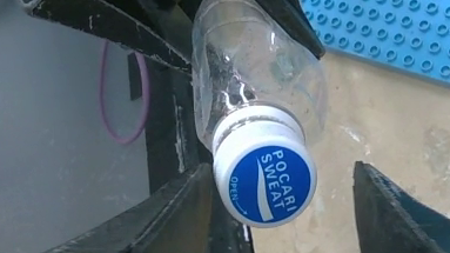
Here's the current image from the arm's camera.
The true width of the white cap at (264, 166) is 27 mm.
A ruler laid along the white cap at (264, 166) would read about 39 mm.
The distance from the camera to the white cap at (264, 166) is 132 mm.
